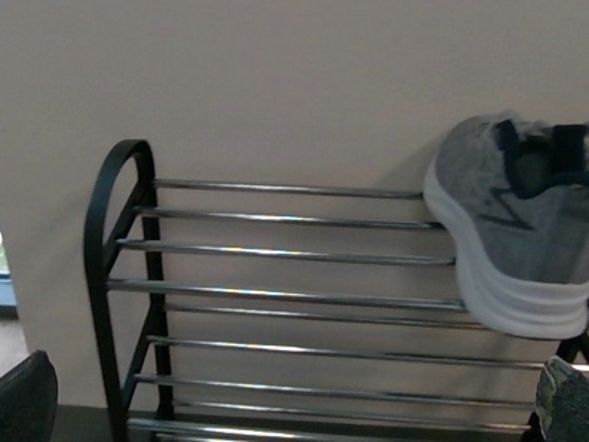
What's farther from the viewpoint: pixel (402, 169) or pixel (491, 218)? pixel (402, 169)
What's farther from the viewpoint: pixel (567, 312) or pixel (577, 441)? pixel (567, 312)
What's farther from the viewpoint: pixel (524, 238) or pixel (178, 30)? pixel (178, 30)
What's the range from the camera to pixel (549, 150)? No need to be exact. ~400 mm
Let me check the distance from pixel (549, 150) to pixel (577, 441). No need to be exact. ~341 mm
